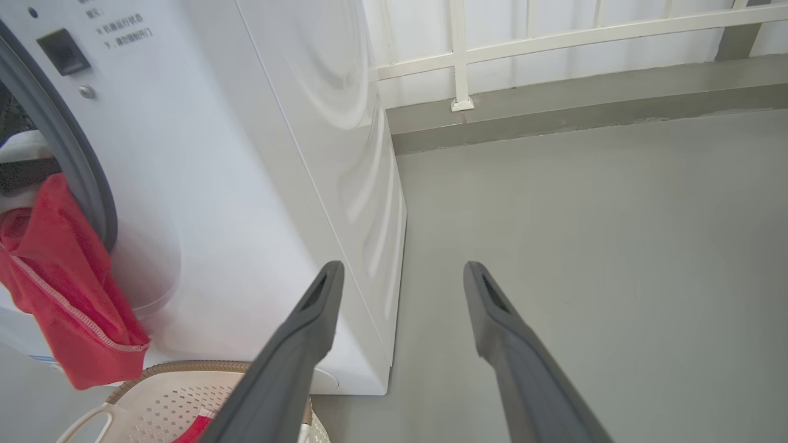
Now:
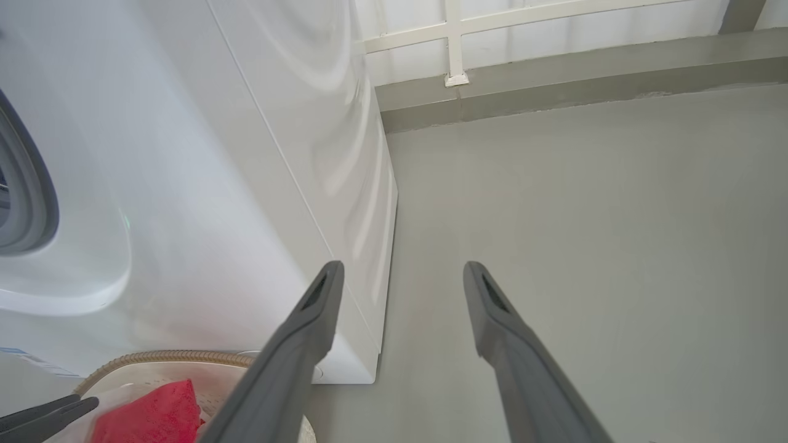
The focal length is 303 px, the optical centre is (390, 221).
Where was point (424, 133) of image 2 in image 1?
[432, 154]
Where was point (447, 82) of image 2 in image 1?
[453, 107]
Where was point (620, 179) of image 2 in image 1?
[620, 202]
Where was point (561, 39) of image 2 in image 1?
[563, 66]
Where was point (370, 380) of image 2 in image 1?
[383, 391]
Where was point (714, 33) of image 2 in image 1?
[711, 60]
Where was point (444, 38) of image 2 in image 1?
[451, 67]
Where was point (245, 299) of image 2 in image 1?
[276, 313]
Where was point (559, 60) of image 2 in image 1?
[561, 86]
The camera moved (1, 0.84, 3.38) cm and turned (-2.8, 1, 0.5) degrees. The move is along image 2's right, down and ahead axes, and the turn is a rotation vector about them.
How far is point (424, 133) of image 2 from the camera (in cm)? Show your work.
In image 1: (432, 154)
Lens distortion: small
Corrected for the turn = (432, 154) rotated by (2.8, -1, -0.5) degrees = (426, 138)
Disparity in y = 138 − 133 = 5 px, too small to triangulate
Depth ≈ 85.6 cm
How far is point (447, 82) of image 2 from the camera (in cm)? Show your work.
In image 1: (453, 107)
Lens distortion: small
Corrected for the turn = (453, 107) rotated by (2.8, -1, -0.5) degrees = (448, 90)
Disparity in y = 90 − 82 = 8 px, too small to triangulate
Depth ≈ 86.0 cm
